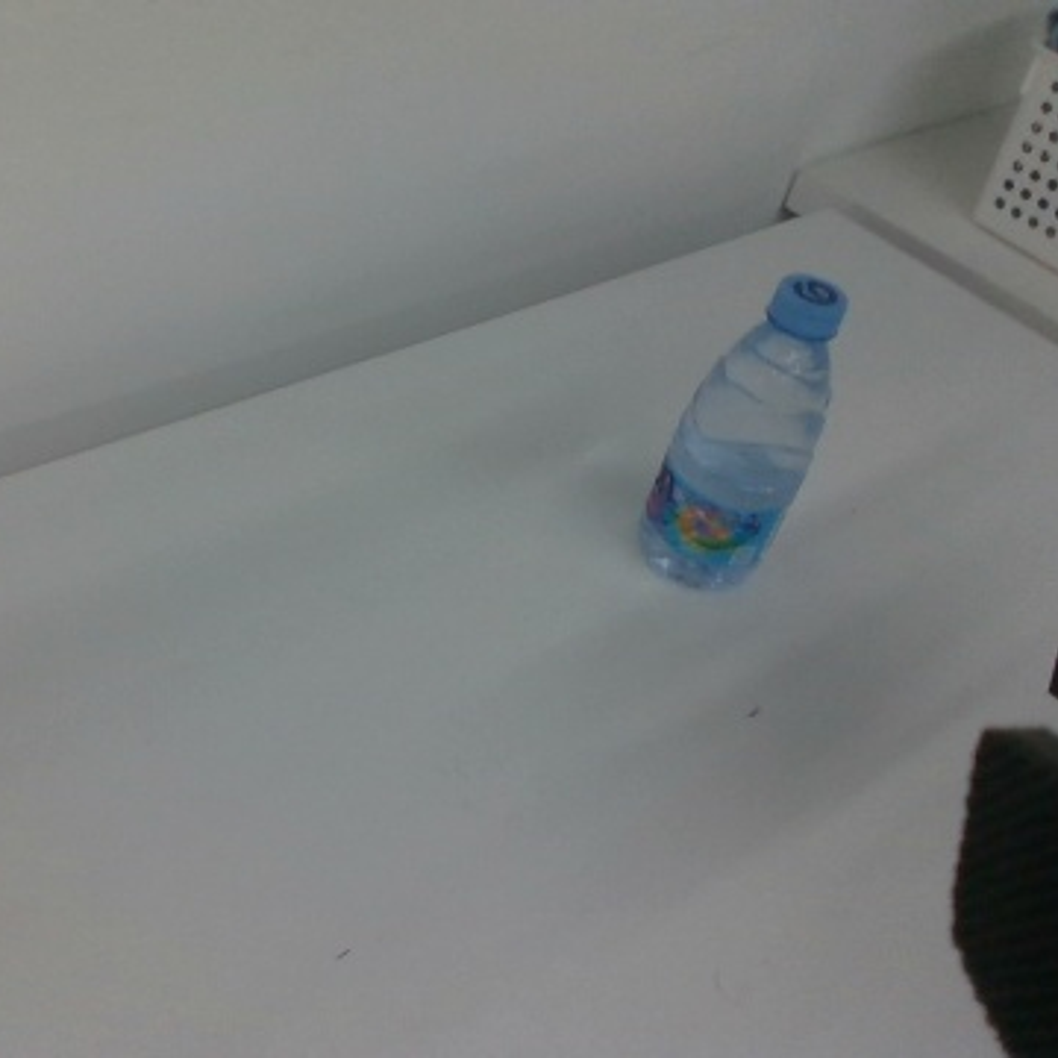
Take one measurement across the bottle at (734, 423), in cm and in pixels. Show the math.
Actual span ≈ 6.1 cm
Endpoints: (690, 401), (808, 460)
Span in pixels = √((808 − 690)² + (460 − 401)²) = 132 px
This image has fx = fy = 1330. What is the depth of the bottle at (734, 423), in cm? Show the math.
Distance = focal length × actual span ÷ span in pixels = 1330 × 6.1 ÷ 132 = 61.5 cm
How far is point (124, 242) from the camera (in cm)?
69.3
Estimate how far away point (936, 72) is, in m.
1.085
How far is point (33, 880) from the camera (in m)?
0.516
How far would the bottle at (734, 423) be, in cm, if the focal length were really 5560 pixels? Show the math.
Distance = focal length × actual span ÷ span in pixels = 5560 × 6.1 ÷ 132 = 256.9 cm
